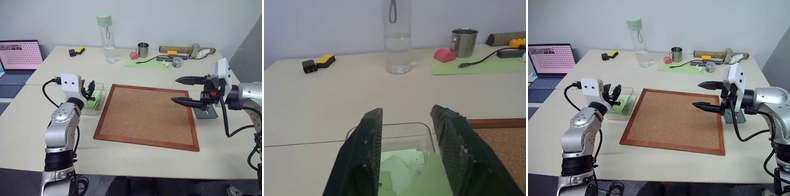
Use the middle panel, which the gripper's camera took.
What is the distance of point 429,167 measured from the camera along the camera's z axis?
0.191 metres

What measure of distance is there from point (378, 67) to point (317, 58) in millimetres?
262

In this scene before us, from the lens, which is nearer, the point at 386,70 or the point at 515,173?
the point at 515,173

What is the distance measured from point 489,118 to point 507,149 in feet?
0.228

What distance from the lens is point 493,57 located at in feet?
1.624

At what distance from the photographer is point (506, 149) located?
20.9 centimetres

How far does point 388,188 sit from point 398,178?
1.6cm

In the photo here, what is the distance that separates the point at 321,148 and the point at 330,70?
32.4 cm

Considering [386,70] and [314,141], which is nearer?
[314,141]

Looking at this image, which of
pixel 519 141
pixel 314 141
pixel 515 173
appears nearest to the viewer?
pixel 515 173

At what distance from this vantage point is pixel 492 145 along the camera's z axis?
0.217 m

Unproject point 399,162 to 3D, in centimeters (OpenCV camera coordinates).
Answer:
(0.5, 7.9, 20.2)

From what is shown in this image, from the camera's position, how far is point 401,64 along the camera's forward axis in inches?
16.67

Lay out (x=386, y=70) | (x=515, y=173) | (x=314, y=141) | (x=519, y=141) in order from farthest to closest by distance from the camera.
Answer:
(x=386, y=70) → (x=314, y=141) → (x=519, y=141) → (x=515, y=173)

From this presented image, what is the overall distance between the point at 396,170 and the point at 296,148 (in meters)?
0.159

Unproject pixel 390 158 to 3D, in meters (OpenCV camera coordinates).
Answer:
(-0.006, 0.076, 0.207)

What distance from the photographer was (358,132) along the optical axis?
0.071 meters

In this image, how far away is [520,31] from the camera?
0.604m

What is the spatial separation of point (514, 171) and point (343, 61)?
21.23 inches

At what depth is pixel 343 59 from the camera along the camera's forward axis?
567 mm

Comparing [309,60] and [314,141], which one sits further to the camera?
[309,60]

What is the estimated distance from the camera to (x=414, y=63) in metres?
0.496

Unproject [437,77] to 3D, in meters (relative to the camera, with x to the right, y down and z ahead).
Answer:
(0.107, -0.059, 0.411)
